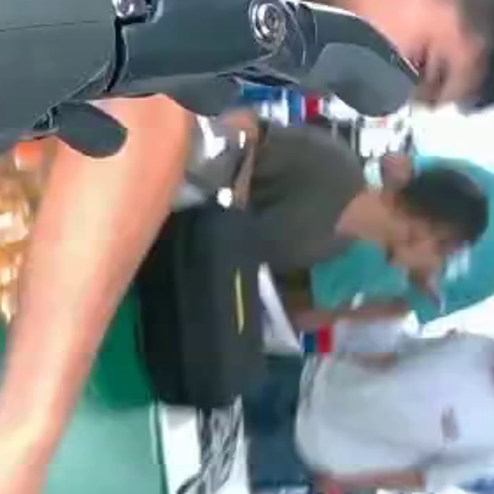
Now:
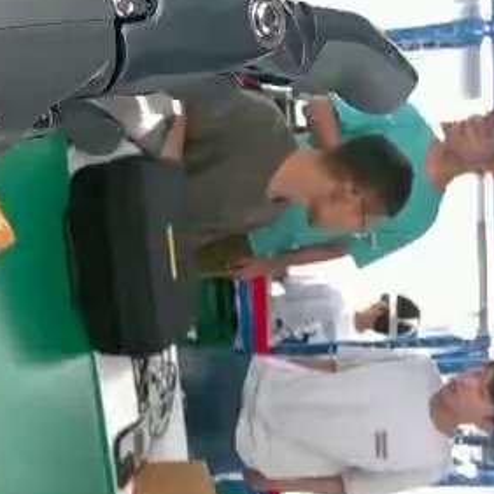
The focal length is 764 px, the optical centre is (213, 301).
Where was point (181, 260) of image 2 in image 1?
[247, 306]
